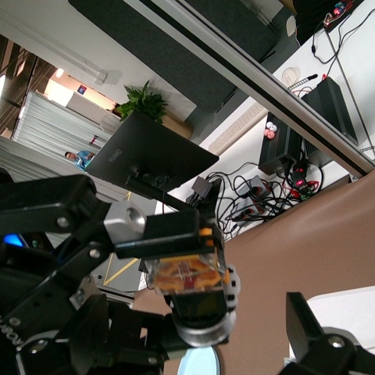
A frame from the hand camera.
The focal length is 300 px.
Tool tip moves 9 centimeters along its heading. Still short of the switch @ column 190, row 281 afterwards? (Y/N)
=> N
